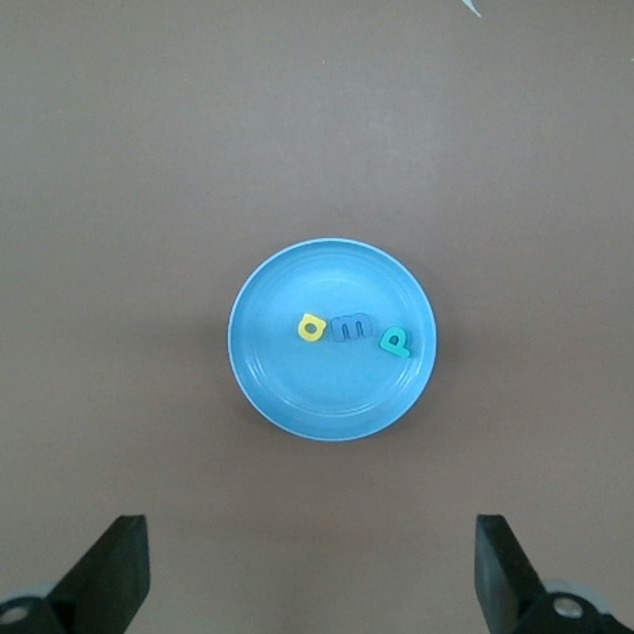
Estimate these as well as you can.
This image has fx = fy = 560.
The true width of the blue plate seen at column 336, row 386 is 19.6 centimeters.
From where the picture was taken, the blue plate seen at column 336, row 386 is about 55.3 centimeters away.
